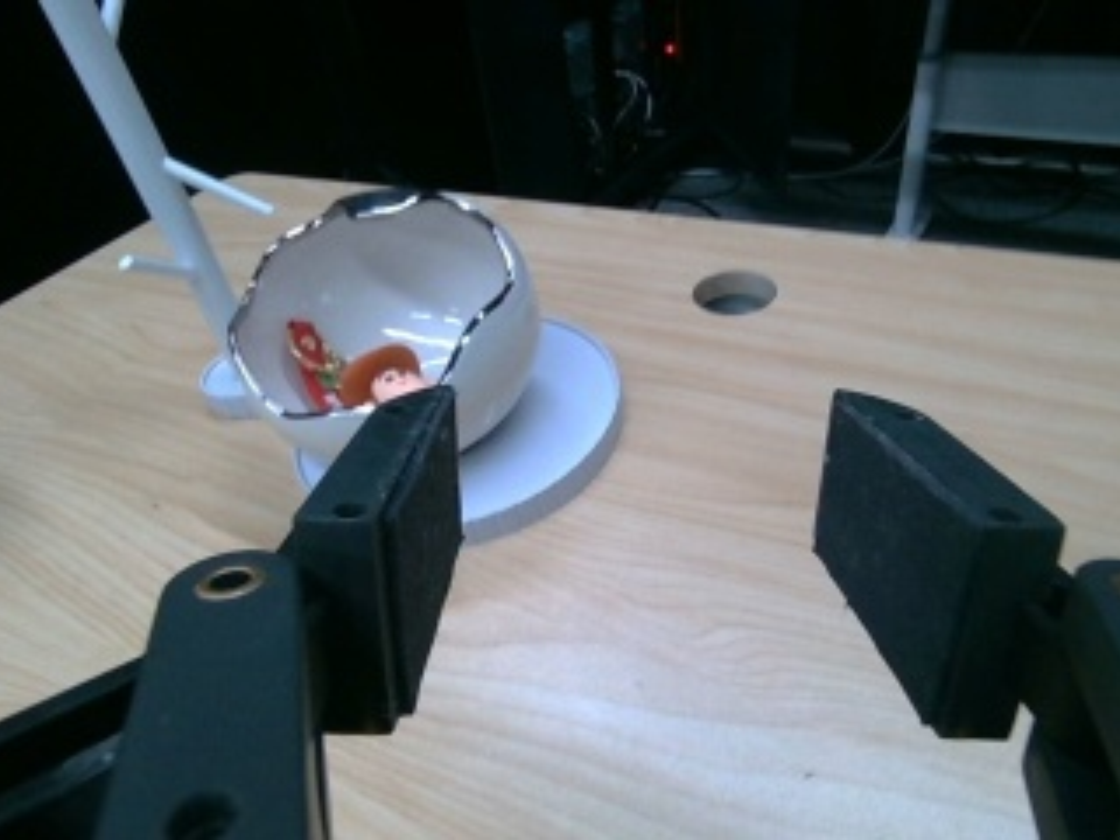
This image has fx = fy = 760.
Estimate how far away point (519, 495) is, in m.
0.332
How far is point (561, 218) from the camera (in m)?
0.561
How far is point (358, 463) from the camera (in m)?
0.082
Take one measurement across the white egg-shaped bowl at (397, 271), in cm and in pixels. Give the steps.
True span: about 13.8 cm
Edge pixels: (227, 333), (538, 309)
Span in pixels = sqrt((538 - 227)^2 + (333 - 309)^2) = 312 px
